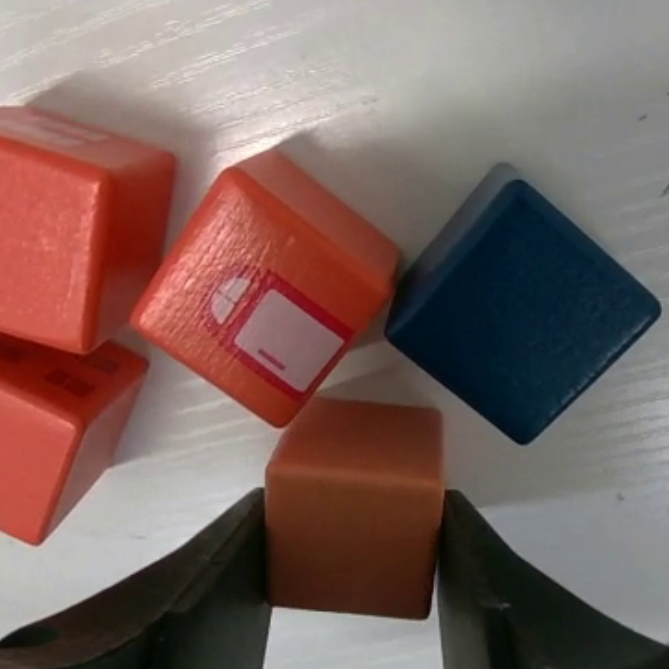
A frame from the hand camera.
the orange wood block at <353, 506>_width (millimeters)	29
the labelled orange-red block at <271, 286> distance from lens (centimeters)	10.3
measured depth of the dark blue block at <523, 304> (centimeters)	10.3
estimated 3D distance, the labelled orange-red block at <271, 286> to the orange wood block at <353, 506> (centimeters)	3.9
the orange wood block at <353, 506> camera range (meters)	0.119
